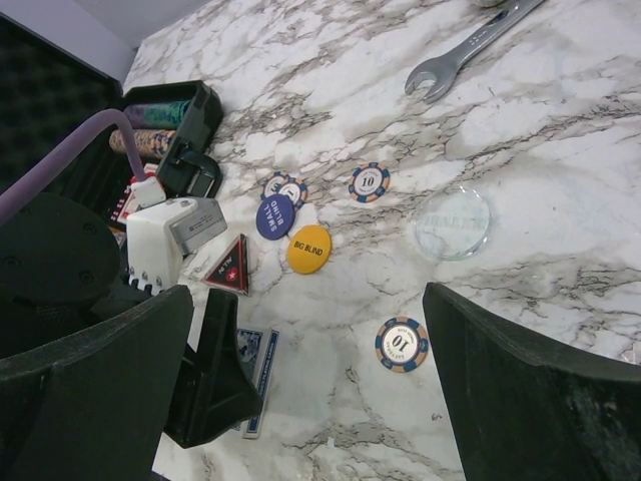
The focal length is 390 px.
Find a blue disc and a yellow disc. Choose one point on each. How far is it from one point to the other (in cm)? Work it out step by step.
Blue disc: pixel (275, 214), depth ≈ 39.8 cm
Yellow disc: pixel (308, 248), depth ≈ 36.5 cm
Gap in the image plane ≈ 4.8 cm
Depth gap = 39.8 − 36.5 = 3.3 cm
Straight-line distance = √(gap in the image plane² + depth gap²) = √(4.8² + 3.3²) = 5.8 cm
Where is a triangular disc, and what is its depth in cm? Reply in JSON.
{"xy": [228, 265], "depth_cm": 40.9}
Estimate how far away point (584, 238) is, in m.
0.25
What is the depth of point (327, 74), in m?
0.45
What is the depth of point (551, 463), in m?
0.07
